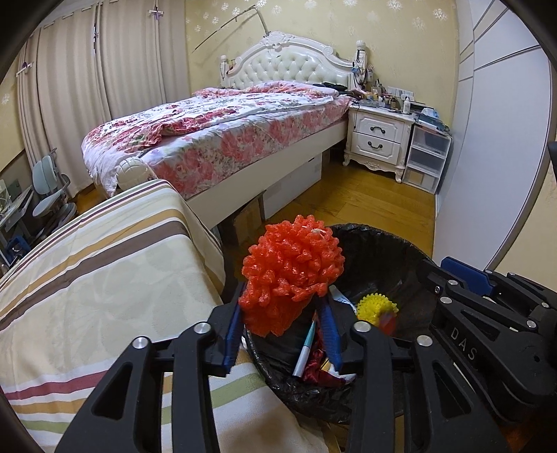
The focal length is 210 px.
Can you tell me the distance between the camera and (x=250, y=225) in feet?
3.546

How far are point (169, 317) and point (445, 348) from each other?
0.176 metres

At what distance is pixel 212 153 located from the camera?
2.178 ft

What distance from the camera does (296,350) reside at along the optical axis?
0.261 meters

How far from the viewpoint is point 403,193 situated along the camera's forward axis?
55.49 inches

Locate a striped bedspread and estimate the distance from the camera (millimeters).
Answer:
(104,279), 161 millimeters

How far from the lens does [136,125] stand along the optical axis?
949 mm

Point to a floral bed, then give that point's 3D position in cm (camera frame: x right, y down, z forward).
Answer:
(216, 129), at (-22.8, -36.5, 65.5)

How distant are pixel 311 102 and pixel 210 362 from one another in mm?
1309

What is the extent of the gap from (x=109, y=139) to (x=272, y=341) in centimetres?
128.3

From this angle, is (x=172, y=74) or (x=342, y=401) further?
(x=172, y=74)

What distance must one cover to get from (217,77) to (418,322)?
331.3cm

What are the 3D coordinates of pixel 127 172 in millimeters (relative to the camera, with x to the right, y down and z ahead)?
(-378, -152, 408)

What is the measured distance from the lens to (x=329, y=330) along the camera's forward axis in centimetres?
7.9

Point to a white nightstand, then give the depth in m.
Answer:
(379, 136), 1.393 m

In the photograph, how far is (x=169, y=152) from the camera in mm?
537

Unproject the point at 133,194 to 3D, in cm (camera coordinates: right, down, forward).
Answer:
(-25.0, -6.6, 29.2)

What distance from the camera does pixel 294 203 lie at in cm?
132.3

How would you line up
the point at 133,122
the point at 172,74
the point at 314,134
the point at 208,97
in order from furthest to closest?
the point at 172,74, the point at 208,97, the point at 133,122, the point at 314,134

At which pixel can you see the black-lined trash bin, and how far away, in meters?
(400, 244), 0.284 meters

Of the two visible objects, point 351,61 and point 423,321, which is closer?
point 423,321

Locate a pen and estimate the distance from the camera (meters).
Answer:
(306, 348), 0.259 meters
